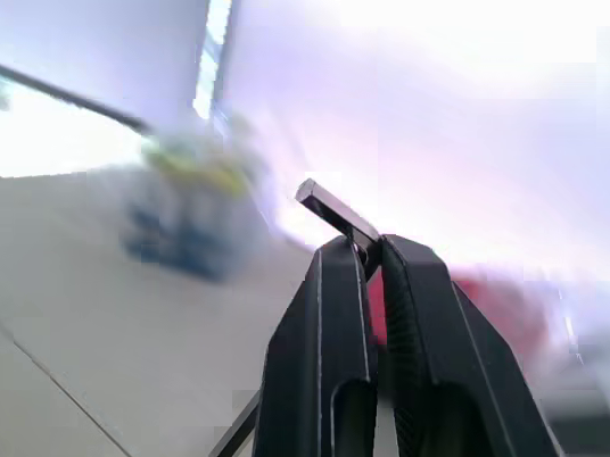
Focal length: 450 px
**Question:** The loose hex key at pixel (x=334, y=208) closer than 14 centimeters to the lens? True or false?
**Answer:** True

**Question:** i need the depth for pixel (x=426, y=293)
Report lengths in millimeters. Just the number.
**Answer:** 72

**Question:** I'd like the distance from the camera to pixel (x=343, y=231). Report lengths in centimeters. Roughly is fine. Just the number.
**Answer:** 10

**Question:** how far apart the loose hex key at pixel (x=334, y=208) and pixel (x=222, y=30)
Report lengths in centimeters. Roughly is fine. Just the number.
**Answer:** 84

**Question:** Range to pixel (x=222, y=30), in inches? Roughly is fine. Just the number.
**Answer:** 33

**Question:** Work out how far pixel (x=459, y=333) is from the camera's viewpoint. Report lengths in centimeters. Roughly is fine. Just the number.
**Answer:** 7

